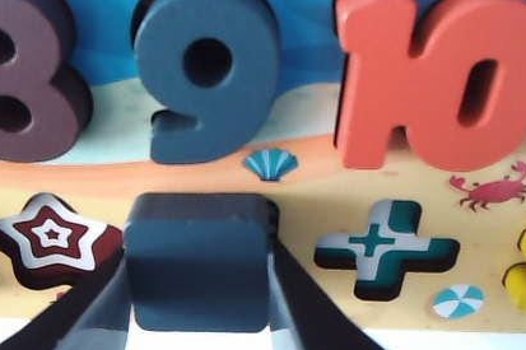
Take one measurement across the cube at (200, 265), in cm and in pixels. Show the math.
Actual size ~ 3.2 cm
Endpoints: (200, 194), (200, 331)
Size in the image = 331 - 194 = 137 px
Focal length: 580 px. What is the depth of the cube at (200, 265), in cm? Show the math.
Distance = focal length * actual size / size in the image = 580 * 3.2 / 137 = 13.5 cm
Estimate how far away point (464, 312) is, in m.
0.158
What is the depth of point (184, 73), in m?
0.109
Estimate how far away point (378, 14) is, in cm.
10.2
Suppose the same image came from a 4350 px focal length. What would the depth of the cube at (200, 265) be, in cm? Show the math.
Distance = focal length * actual size / size in the image = 4350 * 3.2 / 137 = 101.6 cm
